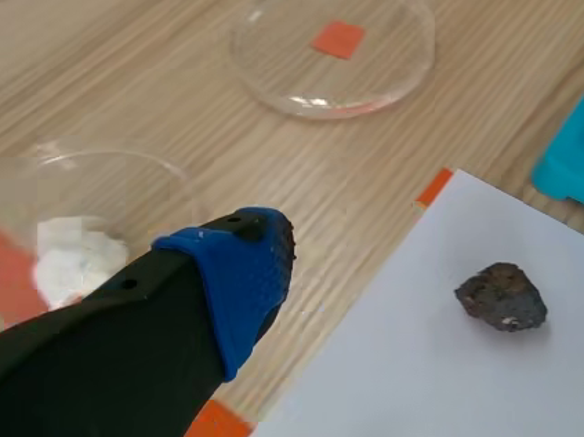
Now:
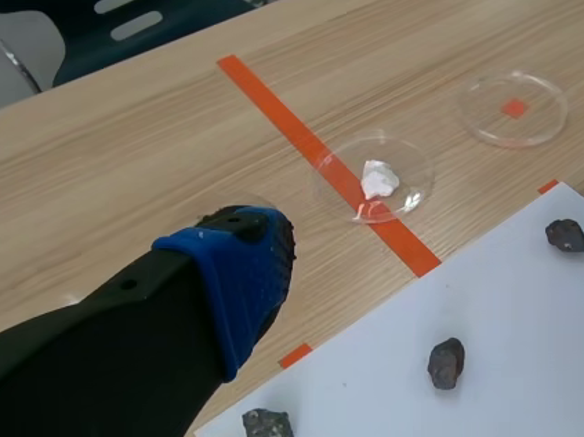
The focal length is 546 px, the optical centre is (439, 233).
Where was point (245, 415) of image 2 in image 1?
out of view
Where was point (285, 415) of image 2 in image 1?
out of view
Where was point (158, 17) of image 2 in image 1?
out of view
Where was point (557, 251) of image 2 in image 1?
[488, 330]
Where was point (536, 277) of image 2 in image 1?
[462, 408]
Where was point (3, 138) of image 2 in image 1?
out of view
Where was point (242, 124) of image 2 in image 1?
out of view
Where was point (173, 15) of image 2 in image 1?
out of view
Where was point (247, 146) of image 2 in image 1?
out of view
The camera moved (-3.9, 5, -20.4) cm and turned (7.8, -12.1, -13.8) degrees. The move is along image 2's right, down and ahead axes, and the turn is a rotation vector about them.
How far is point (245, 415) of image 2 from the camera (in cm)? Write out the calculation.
In image 1: out of view, so can't triangulate
Depth ~ 28.3 cm
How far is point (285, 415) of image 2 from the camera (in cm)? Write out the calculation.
In image 1: out of view, so can't triangulate
Depth ~ 29.0 cm
